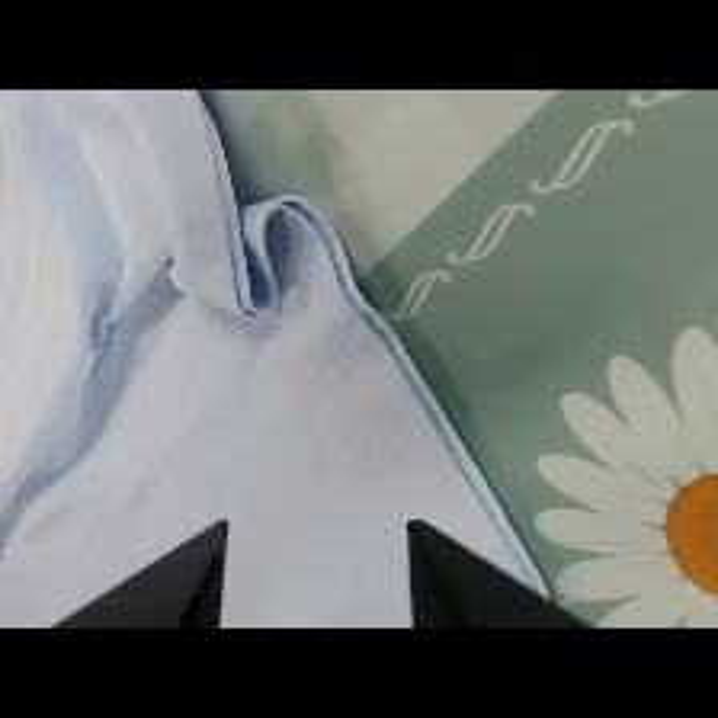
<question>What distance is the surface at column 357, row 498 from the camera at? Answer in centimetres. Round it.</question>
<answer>Depth: 31 centimetres.</answer>
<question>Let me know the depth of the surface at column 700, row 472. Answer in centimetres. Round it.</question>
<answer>Around 21 centimetres.</answer>
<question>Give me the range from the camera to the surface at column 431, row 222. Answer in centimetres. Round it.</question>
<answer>Estimated at 26 centimetres.</answer>
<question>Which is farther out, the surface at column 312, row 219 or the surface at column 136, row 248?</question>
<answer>The surface at column 136, row 248 is further away.</answer>
